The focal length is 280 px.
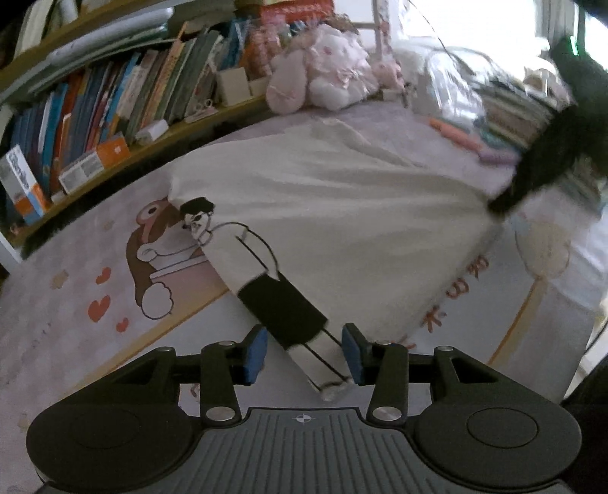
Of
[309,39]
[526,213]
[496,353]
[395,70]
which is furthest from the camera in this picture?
[395,70]

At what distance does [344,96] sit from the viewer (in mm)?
446

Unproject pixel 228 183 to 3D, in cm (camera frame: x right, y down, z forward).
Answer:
(-8.3, -8.8, 29.9)

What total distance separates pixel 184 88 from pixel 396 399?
0.591 m

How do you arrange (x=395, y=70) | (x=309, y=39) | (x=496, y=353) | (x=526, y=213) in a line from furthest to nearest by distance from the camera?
1. (x=395, y=70)
2. (x=309, y=39)
3. (x=526, y=213)
4. (x=496, y=353)

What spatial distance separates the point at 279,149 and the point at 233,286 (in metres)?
0.204

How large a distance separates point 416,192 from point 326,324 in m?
0.161

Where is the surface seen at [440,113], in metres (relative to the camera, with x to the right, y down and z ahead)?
(0.253, -0.278, 0.435)

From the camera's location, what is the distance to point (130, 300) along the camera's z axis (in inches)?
9.61

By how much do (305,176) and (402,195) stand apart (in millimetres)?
104

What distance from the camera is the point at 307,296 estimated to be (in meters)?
0.197

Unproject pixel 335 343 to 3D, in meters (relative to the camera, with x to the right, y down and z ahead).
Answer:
(0.020, 0.051, 0.175)

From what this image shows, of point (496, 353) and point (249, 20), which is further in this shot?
point (249, 20)

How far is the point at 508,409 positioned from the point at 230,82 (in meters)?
0.581

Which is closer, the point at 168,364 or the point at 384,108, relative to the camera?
the point at 168,364

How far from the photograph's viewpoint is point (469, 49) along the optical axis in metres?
0.855

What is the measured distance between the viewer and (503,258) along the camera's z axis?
219 millimetres

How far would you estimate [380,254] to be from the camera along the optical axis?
0.215 m

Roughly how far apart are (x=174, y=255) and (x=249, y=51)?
45.4cm

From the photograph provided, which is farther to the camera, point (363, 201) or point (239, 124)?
point (239, 124)

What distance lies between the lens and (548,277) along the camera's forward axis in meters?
0.196

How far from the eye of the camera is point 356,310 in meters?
0.188

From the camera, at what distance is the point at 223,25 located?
42.4cm
